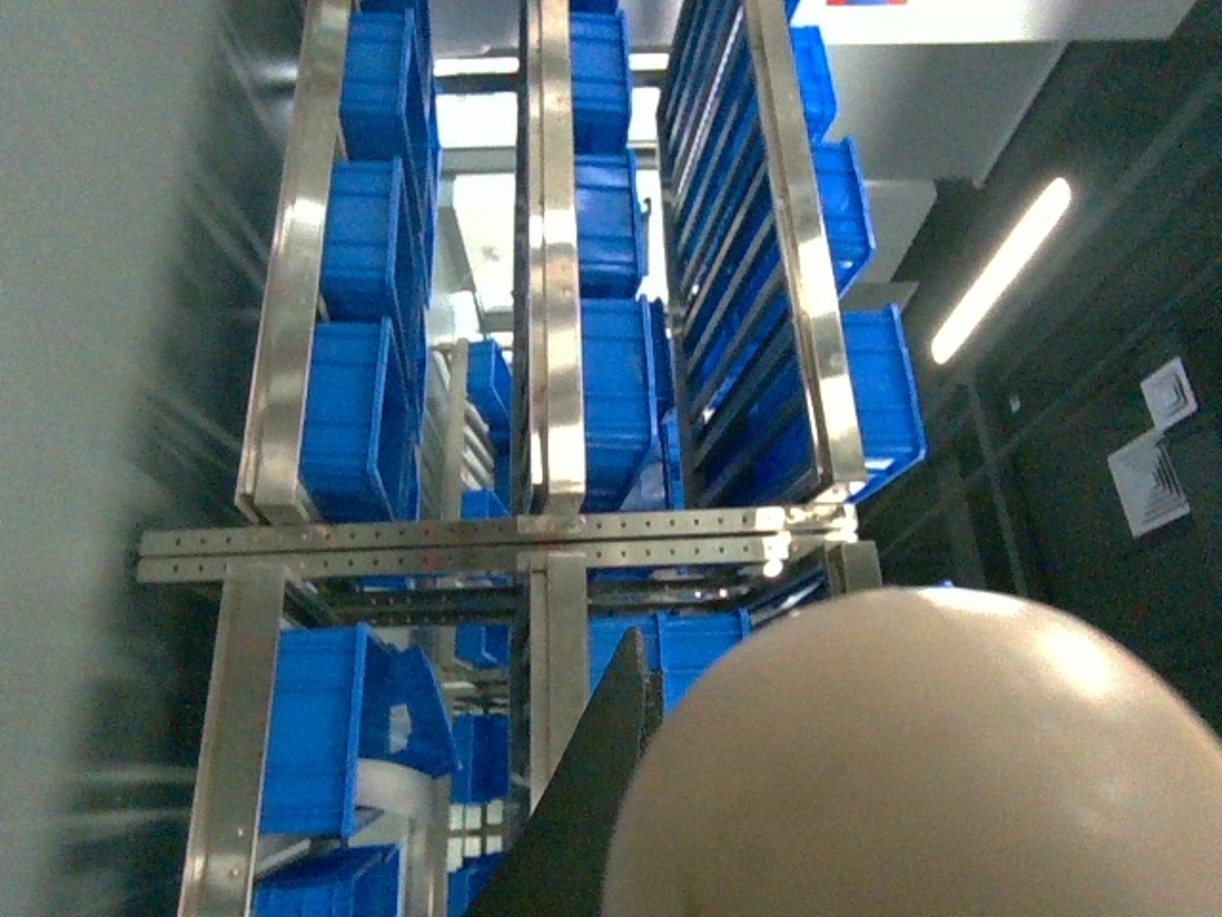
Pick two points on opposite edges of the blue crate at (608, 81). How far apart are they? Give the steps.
Real span ≈ 14.0 cm
Opposite edges: (574, 83), (631, 81)
Span in pixels = √((631 - 574)² + (83 - 81)²) = 57 px
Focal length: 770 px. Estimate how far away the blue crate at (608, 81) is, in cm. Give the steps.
Depth = focal length × real span / span in pixels = 770 × 14.0 / 57 = 189.1 cm
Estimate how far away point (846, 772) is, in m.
0.063
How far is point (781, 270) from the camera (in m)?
1.746
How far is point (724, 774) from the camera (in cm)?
6.8
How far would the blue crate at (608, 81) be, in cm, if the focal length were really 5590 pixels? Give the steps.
Depth = focal length × real span / span in pixels = 5590 × 14.0 / 57 = 1373.0 cm
